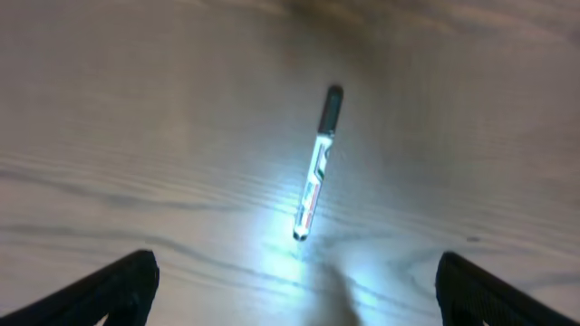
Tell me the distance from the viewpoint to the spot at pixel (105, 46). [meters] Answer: 0.266
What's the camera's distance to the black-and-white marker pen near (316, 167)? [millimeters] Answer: 254
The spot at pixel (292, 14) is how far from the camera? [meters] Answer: 0.245
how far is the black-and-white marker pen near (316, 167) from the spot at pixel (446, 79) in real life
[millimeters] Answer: 130
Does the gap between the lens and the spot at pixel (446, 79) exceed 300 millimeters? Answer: No.
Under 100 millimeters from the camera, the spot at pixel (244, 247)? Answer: No.
